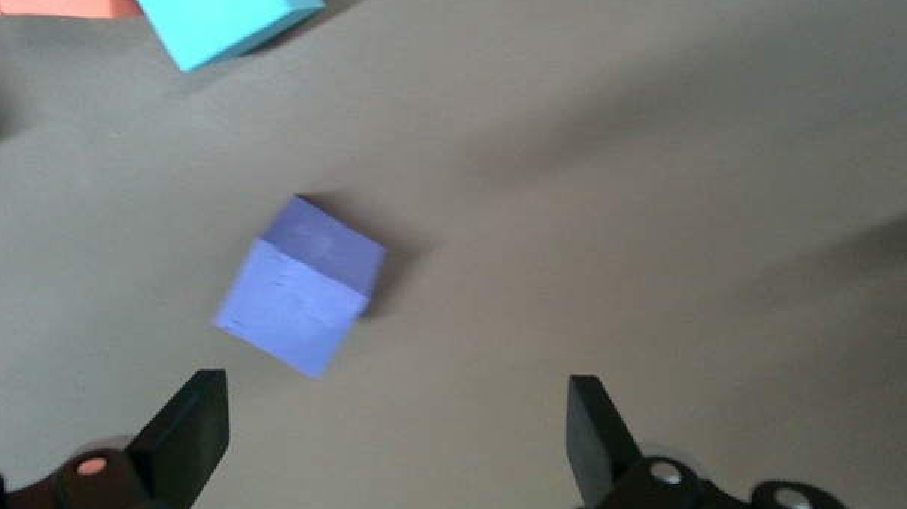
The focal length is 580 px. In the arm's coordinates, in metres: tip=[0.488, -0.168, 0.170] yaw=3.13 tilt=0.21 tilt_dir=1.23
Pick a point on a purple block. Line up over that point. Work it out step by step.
Purple block: at (303, 286)
Spot straight below the gripper: (438, 206)
Error right in the picture ≈ -0.065 m
Error up in the picture ≈ -0.024 m
Picture right, in the arm's axes = (cos(yaw), sin(yaw)) = (cos(3.13), sin(3.13)) = (-1.000, 0.012)
Picture up, in the arm's axes = (-sin(yaw), cos(yaw)) = (-0.012, -1.000)
Move = error right × picture right + error up × picture up = -0.065 × (-1.000, 0.012) + (-0.024) × (-0.012, -1.000) = (0.065, 0.023) m
New position = tip + move = (0.488, -0.168) + (0.065, 0.023) = (0.553, -0.145) m
Distance to move = √(0.065² + 0.023²) = 0.069 m
Lined up before moving (within 0.02 m)? 0.069 ≥ 0.02, so no
